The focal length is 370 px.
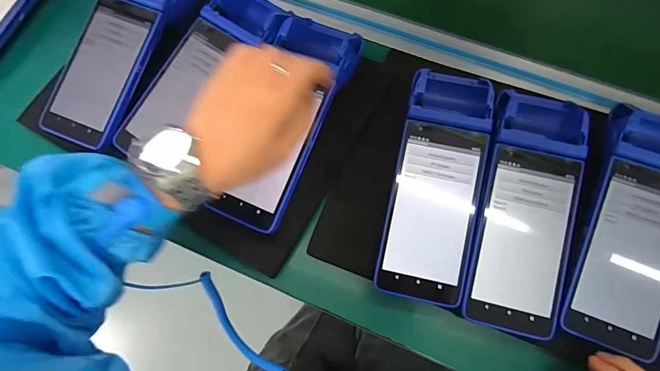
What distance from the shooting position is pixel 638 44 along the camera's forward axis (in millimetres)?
614

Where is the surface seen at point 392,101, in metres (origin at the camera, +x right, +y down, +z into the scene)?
(0.068, -0.090, 0.389)

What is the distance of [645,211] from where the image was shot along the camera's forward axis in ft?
0.992

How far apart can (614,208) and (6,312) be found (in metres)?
0.458

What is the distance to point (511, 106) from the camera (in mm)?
325

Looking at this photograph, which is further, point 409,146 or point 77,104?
point 77,104

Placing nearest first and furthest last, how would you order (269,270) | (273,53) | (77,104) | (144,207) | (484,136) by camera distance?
(144,207)
(273,53)
(484,136)
(269,270)
(77,104)

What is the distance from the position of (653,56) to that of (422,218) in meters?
0.611

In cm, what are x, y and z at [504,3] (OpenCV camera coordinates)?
(40.9, -42.3, 81.5)

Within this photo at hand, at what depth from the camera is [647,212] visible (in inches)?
11.87

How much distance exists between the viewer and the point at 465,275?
1.058 feet

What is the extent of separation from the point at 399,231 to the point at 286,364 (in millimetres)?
290

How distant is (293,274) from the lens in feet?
1.277

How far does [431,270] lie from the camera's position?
0.329 m

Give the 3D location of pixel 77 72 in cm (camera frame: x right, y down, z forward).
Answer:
(-26.9, -12.1, 41.6)

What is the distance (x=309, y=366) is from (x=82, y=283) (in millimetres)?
320

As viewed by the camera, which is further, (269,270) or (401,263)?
(269,270)

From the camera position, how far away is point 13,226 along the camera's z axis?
0.239 metres

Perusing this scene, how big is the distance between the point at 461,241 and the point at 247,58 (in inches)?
9.34

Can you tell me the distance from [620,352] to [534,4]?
0.765 metres

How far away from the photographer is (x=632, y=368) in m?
0.265

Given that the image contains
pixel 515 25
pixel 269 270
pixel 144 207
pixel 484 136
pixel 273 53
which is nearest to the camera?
pixel 144 207
